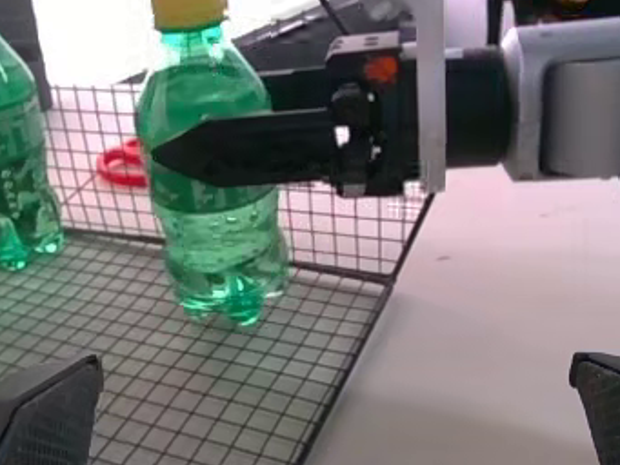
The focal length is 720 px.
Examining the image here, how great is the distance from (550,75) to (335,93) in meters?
0.081

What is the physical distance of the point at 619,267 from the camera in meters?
0.433

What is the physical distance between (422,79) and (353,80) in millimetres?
27

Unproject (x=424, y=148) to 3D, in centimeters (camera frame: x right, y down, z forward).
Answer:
(4.4, -3.2, 28.9)

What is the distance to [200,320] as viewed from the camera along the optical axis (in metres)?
0.371

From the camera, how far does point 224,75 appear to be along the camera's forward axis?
0.303m

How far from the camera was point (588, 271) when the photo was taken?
427 mm

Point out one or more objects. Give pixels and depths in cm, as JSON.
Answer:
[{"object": "bottle", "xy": [220, 244], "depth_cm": 33.3}]

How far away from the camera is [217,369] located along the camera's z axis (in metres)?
0.333

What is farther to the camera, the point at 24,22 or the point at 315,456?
the point at 24,22

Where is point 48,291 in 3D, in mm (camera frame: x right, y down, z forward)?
(-148, 34, 397)

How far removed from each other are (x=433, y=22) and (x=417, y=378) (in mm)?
155

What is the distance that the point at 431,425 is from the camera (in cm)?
30.0

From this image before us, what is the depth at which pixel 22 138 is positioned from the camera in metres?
0.391

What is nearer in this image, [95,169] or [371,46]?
[371,46]

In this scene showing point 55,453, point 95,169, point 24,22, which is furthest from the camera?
point 24,22

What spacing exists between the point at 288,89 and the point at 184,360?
0.448ft

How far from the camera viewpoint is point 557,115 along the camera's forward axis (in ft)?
0.936
